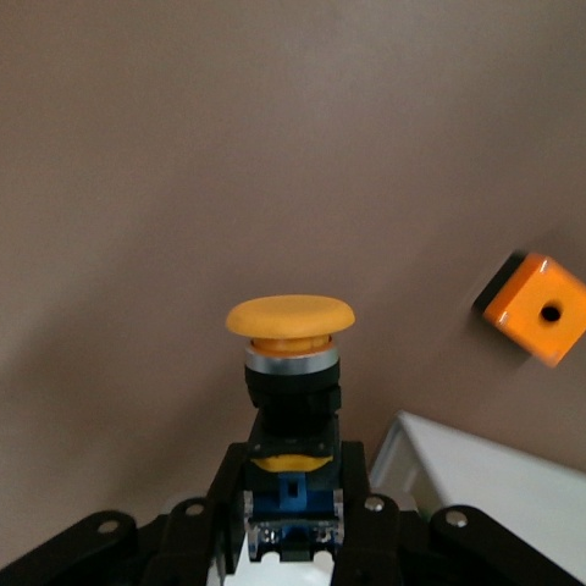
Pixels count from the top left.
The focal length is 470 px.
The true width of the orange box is 96 millimetres.
